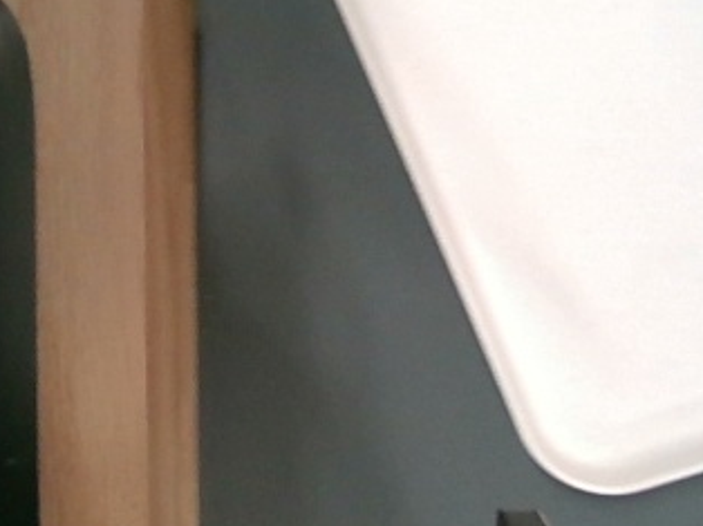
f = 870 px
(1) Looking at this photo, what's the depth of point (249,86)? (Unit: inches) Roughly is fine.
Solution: 16in.
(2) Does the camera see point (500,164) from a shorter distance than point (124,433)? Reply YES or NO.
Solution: NO.
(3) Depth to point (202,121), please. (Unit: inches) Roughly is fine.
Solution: 16in.
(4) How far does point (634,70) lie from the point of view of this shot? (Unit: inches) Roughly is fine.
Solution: 14in.
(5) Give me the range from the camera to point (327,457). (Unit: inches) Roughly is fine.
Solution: 16in.
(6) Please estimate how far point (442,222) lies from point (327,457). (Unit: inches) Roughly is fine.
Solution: 5in.
